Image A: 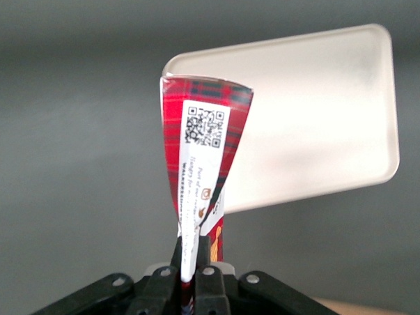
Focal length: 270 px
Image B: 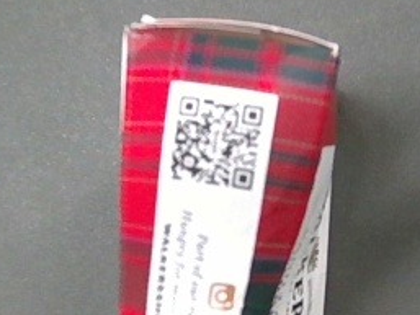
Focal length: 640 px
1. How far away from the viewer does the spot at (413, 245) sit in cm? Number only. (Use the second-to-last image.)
50.6
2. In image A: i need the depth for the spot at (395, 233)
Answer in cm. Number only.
50.0
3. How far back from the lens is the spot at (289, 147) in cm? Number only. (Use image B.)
11.2
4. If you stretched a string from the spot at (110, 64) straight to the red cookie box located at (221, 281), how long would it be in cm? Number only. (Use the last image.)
13.1
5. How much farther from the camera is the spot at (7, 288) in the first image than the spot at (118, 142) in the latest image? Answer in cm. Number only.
23.9
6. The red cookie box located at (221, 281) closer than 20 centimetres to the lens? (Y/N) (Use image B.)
Y
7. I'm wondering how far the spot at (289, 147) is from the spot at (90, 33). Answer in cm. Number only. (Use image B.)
13.2
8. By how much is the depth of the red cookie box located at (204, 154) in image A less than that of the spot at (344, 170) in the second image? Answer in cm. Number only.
9.3
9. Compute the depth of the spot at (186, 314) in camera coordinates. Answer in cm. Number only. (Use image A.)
11.9
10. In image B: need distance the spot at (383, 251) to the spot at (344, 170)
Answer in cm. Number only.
3.1
